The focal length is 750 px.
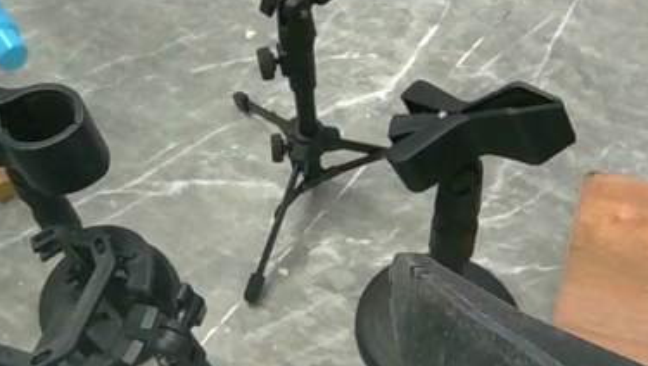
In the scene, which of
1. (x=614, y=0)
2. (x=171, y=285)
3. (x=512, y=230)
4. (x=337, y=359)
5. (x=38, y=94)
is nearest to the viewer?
(x=38, y=94)

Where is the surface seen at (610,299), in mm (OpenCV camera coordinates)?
(184, 77, 533)

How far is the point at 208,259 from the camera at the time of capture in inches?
22.63

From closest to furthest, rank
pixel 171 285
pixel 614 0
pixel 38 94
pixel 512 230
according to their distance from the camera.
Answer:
1. pixel 38 94
2. pixel 171 285
3. pixel 512 230
4. pixel 614 0

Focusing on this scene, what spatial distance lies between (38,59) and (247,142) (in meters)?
0.248

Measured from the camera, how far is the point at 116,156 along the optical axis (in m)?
0.638

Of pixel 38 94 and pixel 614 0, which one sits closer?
pixel 38 94

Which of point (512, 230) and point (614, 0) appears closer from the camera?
point (512, 230)

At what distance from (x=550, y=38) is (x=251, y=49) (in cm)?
26.2

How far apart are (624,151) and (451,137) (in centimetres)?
31.4

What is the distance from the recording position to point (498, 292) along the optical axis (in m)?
0.540

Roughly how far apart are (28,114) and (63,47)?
1.255 feet

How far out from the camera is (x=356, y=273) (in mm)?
564

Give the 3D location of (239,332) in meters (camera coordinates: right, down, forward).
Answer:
(-0.063, 0.107, 0.539)

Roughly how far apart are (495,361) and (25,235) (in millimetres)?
563

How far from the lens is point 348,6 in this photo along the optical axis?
2.392ft

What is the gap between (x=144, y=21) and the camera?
0.735 meters

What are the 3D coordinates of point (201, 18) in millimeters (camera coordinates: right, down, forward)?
(-123, -163, 731)

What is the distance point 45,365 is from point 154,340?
51mm

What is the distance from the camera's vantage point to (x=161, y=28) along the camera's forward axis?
72.6cm

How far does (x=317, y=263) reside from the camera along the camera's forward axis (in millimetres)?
571

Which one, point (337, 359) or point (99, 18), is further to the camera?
point (99, 18)

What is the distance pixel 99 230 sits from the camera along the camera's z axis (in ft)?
1.259
